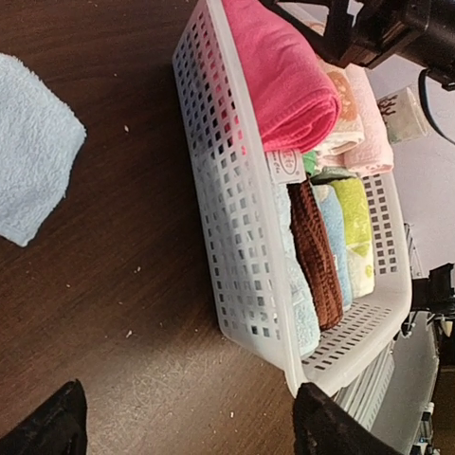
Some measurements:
Operator: fingertips to the right of the pink towel seen at (294, 95)? (yes/no)
Robot: no
Operator: With the gripper fixed, is moving the blue towel seen at (329, 206) to the right what it would take to align them? (yes/no)
Robot: no
Operator: To reach the blue towel seen at (329, 206), which is stationary, would the pink towel seen at (294, 95) move closer to the camera or farther from the camera?
Robot: farther
Operator: Tell me whether the pink towel seen at (294, 95) needs to go down or up in the image to reach the blue towel seen at (329, 206).
Robot: down
